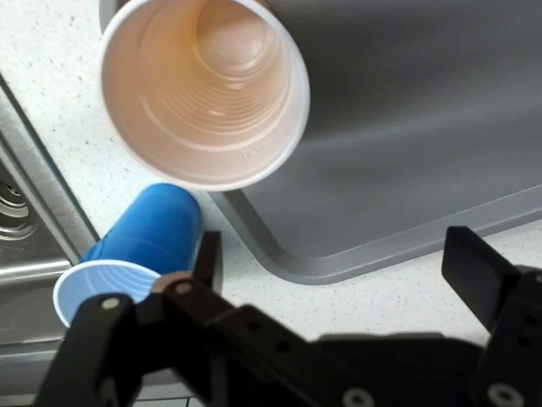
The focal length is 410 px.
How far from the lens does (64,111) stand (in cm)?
31.7

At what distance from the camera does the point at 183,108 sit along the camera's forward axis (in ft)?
0.776

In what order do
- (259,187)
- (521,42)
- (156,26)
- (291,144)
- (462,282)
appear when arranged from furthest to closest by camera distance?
(259,187)
(521,42)
(156,26)
(291,144)
(462,282)

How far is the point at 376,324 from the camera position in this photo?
0.443 m

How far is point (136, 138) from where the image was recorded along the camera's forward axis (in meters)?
0.199

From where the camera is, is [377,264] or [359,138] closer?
[359,138]

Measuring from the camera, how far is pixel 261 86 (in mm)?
262

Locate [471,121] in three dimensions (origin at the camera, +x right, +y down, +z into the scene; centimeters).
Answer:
(14.5, -5.9, 30.3)

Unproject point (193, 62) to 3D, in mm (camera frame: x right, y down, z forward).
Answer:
(-51, -92, 267)

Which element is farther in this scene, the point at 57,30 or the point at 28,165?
the point at 28,165

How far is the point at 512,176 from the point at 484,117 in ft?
0.198

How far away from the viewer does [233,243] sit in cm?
38.8

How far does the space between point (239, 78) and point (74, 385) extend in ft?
0.781

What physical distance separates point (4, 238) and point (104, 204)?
0.323m

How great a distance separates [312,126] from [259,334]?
0.241m

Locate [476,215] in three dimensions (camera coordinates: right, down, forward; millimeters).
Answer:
(168, 9, 345)

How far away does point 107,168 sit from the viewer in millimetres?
345

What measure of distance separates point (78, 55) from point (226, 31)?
0.111 m

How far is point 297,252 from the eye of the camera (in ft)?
1.266

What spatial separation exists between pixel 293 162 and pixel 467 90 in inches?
5.22

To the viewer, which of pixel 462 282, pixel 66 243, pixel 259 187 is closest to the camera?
pixel 462 282

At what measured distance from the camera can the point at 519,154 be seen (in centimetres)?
31.6

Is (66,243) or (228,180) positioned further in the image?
(66,243)
